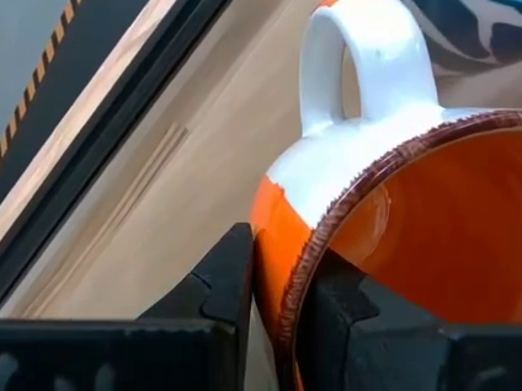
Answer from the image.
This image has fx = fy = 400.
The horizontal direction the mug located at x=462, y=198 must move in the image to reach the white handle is left.
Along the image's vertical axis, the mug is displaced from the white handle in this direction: down.
